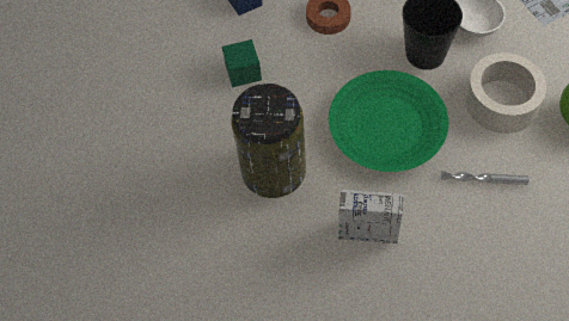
What is the depth value of the surface at (432, 154)? (in inches)
=> 40.9 inches
The surface at (561, 0) is how far from the camera? (in inches)
=> 46.7 inches
how far away is the surface at (126, 264) from the surface at (432, 154)
(in inches)
=> 16.5 inches
Given 27 inches, is the surface at (436, 173) nearer the camera than that? Write 1 for yes and 0 for no.
=> 0
How far is the surface at (213, 106) from me, looking through this camera? (in inches)
=> 44.1 inches
What is the distance between the surface at (561, 0) and the surface at (534, 109), measured point to point? (in inches)
=> 9.9 inches
Please tell me the depth of the surface at (126, 264) as seen from the camera. (in inches)
=> 39.7 inches
